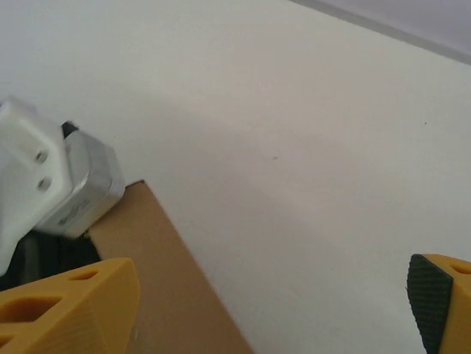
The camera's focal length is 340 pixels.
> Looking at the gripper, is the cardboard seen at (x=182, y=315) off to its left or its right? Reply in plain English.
Left!
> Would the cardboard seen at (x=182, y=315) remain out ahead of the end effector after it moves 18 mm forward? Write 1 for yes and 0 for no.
1
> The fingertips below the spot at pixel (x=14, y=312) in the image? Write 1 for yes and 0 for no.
0.
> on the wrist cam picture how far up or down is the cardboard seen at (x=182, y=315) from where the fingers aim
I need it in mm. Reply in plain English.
65 mm down in the wrist view.
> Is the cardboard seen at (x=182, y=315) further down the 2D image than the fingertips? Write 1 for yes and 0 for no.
1.
